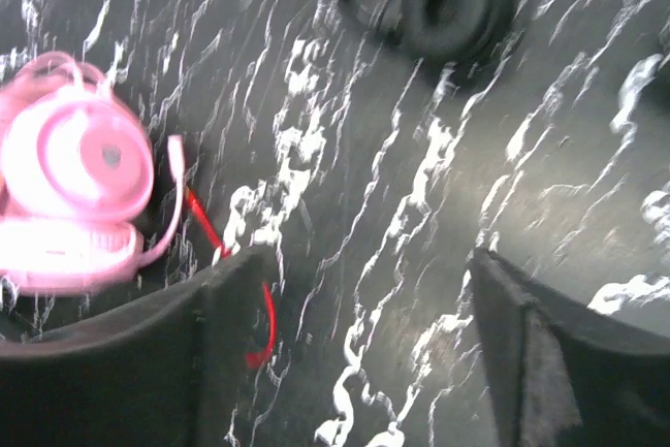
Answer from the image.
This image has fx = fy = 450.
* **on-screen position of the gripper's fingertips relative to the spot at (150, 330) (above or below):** above
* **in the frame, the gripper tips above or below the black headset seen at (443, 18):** below
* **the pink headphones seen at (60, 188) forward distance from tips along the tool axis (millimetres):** 127
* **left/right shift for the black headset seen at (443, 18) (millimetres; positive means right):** +45
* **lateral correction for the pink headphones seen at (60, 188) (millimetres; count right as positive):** -219
